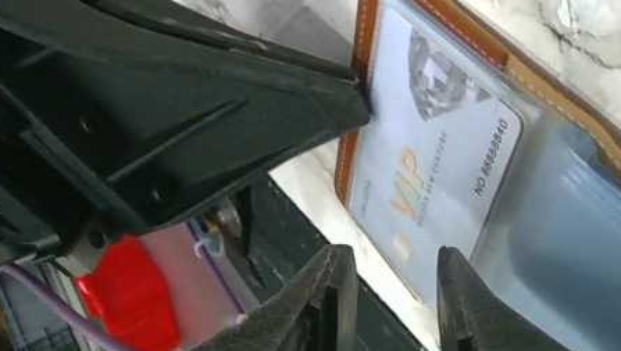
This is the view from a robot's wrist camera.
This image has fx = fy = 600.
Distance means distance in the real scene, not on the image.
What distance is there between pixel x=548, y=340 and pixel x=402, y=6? 4.1 inches.
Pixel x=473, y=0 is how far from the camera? 5.5 inches.
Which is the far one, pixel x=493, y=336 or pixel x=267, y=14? Pixel x=267, y=14.
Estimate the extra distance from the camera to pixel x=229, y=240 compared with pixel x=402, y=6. 9.5 inches.
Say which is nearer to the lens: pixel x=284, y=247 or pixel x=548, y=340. Pixel x=548, y=340.
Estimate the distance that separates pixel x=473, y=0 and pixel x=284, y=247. 8.6 inches.
